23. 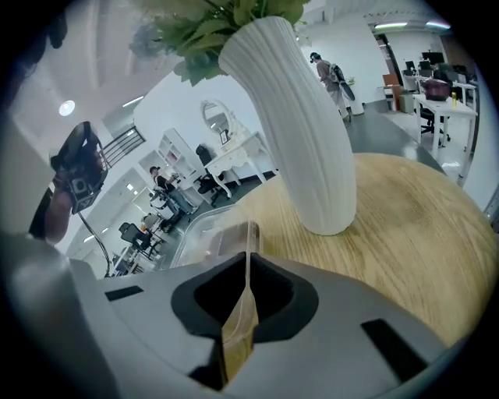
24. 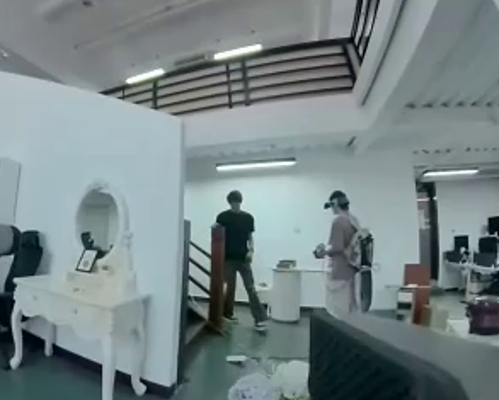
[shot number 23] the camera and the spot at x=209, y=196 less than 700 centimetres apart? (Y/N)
Y.

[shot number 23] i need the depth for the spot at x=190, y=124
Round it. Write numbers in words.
Two hundred eleven centimetres.

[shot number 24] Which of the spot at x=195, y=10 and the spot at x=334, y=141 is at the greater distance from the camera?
The spot at x=195, y=10.

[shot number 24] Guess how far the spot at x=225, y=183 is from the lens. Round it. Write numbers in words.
Four hundred ninety-six centimetres.

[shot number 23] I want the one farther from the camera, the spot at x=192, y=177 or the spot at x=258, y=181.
The spot at x=192, y=177.

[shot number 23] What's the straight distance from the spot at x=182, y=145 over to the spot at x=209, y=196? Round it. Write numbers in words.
One hundred forty-seven centimetres.

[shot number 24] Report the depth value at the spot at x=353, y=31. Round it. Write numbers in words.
Three hundred sixty-six centimetres.

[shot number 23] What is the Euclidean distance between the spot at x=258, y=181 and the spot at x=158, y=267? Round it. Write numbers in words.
Three hundred three centimetres.

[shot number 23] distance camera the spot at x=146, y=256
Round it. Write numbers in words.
Two hundred sixty-two centimetres.

